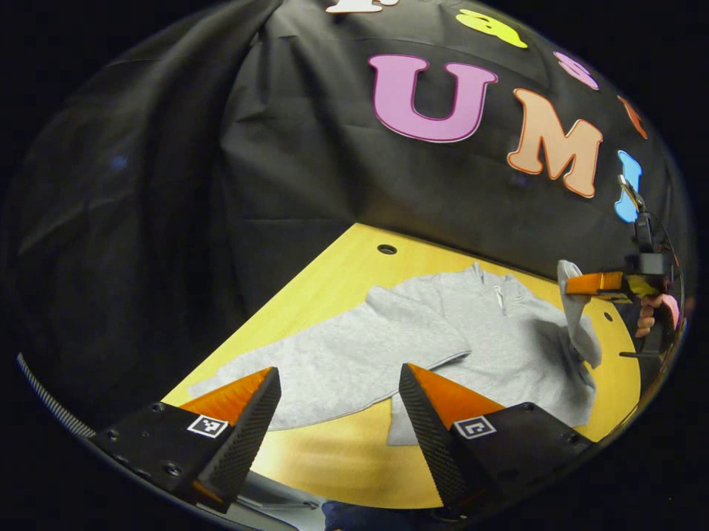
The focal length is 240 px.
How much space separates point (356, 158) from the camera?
1.879ft

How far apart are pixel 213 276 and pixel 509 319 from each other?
0.781 metres

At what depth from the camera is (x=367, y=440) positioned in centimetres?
19.0

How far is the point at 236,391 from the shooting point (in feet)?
0.307

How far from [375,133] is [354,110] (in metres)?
0.094

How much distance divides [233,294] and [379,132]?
74.6 cm

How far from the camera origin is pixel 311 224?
68.2 cm

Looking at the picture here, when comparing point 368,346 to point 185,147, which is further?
point 185,147

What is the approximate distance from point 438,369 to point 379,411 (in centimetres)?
10.4

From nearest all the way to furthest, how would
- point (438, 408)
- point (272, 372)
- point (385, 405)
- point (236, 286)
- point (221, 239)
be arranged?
point (438, 408) → point (272, 372) → point (385, 405) → point (221, 239) → point (236, 286)

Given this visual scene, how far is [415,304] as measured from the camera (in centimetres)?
36.1

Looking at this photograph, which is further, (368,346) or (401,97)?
(401,97)

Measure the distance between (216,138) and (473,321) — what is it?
2.557 ft

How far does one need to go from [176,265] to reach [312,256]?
41.0 cm

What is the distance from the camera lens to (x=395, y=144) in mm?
514

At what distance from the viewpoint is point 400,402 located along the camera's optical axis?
0.232 m

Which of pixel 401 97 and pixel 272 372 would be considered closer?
pixel 272 372

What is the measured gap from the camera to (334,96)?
0.475 m

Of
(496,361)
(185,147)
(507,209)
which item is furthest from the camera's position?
(507,209)

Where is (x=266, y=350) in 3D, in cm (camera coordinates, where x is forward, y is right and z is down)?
(28.5, -11.8, 13.1)

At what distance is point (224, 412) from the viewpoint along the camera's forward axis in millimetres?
72

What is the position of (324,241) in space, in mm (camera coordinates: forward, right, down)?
(713, -91, -84)

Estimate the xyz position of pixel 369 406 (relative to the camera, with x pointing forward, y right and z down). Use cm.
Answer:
(23.2, 2.0, 18.8)
